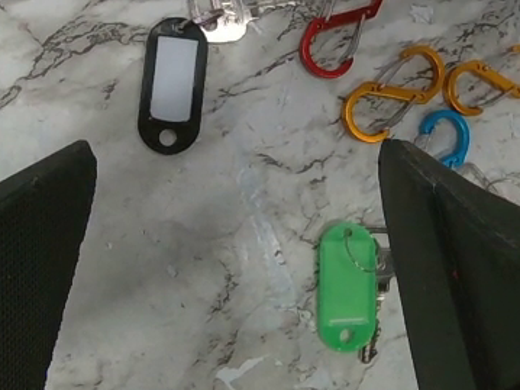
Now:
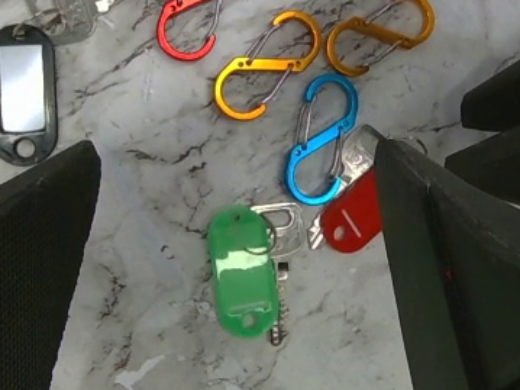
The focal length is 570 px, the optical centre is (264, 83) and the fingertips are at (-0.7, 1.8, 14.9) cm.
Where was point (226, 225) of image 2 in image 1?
[338, 239]
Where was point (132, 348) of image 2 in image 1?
[236, 346]
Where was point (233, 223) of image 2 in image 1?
[345, 239]
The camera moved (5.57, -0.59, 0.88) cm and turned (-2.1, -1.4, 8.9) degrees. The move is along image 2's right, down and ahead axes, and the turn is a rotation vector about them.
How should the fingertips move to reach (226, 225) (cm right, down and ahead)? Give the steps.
Match in image 1: (338, 239)
Lens distortion: small
Without the rotation = (338, 239) rotated by (2.1, 1.4, -8.9) degrees = (373, 203)
Parallax in x = 373 - 226 = 147 px
Pixels from centre = 373 - 264 = 109 px
Depth = (focal length × move right - pixels from centre × move ahead) / parallax = (570 × 5.57 - 109 × 0.88) / 147 = (3174.9 - 95.92) / 147 = 3078.98 / 147 = 20.9 cm
Right of the camera = (x - centre x) × depth / focal length = (226 - 264) × 20.9 / 570 = -1.4 cm
Down from the camera = (y - centre y) × depth / focal length = (225 - 83) × 20.9 / 570 = 5.2 cm
From the fingertips = (right, down, depth) - fingertips = (-1.4, 5.2, 20.9) - (-0.7, 1.8, 14.9) = (-0.7, 3.4, 6.0) cm
Between the fingers? no
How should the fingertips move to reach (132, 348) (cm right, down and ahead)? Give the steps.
Match in image 1: (236, 346)
Lens distortion: small
Without the rotation = (236, 346) rotated by (2.1, 1.4, -8.9) degrees = (289, 321)
Parallax in x = 289 - 132 = 157 px
Pixels from centre = 289 - 264 = 25 px
Depth = (focal length × move right - pixels from centre × move ahead) / parallax = (570 × 5.57 - 25 × 0.88) / 157 = (3174.9 - 22) / 157 = 3152.9 / 157 = 20.1 cm
Right of the camera = (x - centre x) × depth / focal length = (132 - 264) × 20.1 / 570 = -4.7 cm
Down from the camera = (y - centre y) × depth / focal length = (348 - 83) × 20.1 / 570 = 9.3 cm
From the fingertips = (right, down, depth) - fingertips = (-4.7, 9.3, 20.1) - (-0.7, 1.8, 14.9) = (-4.0, 7.5, 5.2) cm
Between the fingers? no
